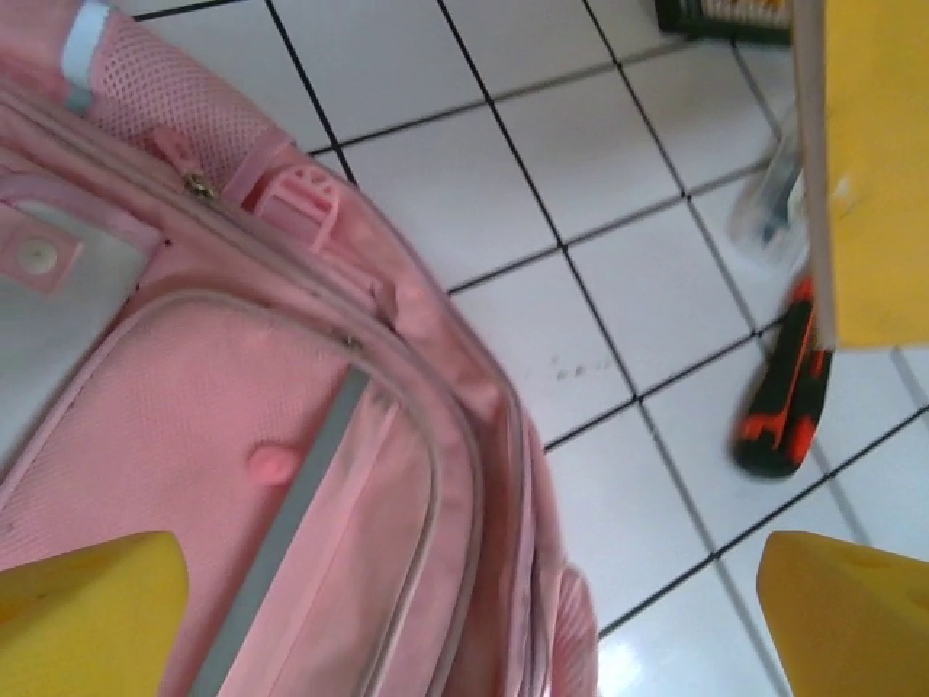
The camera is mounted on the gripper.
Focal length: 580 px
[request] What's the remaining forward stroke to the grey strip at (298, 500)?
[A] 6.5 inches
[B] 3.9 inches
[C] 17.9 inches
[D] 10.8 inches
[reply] B
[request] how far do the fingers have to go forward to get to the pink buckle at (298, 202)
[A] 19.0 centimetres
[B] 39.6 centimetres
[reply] A
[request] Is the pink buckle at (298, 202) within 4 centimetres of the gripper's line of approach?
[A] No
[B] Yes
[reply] A
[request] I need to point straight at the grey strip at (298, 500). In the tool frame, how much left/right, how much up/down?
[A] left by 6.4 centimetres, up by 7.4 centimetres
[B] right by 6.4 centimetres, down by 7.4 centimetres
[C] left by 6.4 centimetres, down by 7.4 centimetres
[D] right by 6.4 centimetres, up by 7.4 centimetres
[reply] C
